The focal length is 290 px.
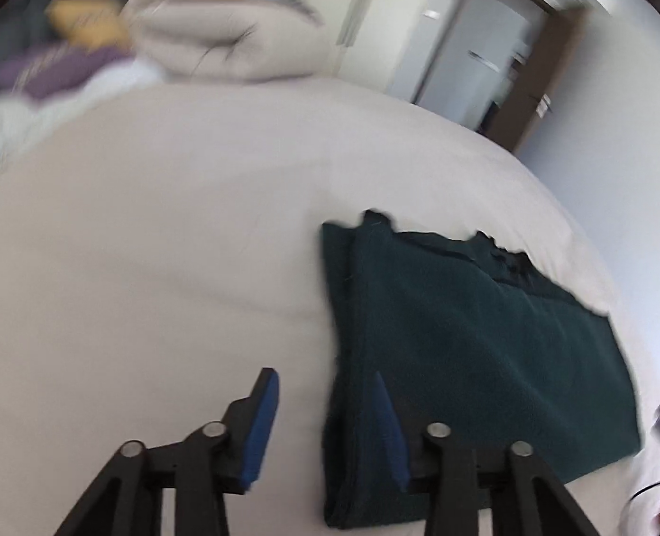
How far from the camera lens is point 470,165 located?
22.27 inches

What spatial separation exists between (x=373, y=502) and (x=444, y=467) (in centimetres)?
7.8

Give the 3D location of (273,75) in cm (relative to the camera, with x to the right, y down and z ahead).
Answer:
(-16.1, -57.4, 71.1)

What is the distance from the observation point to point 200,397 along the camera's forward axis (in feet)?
0.410

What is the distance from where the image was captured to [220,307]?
0.168m

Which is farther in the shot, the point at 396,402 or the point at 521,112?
the point at 521,112

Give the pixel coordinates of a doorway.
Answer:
(507,66)

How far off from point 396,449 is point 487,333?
15.5 cm

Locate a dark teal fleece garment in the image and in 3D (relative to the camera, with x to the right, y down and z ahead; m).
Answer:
(469, 359), at (0.092, 0.058, 0.168)

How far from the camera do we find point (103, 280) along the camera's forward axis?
0.154 metres

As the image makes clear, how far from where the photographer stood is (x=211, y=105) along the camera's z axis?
1.410 feet

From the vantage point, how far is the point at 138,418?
10.4 cm

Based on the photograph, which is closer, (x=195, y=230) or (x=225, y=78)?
(x=195, y=230)

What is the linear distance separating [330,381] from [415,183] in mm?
306

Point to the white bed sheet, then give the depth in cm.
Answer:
(137, 279), 16.1 cm

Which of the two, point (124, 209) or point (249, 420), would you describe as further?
point (124, 209)

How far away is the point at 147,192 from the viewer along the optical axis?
0.220m

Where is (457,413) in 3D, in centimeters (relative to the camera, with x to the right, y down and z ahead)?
(7.6, 8.4, 14.4)

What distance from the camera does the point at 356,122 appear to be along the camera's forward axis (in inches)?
20.69

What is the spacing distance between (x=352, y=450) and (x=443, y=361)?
0.083 meters
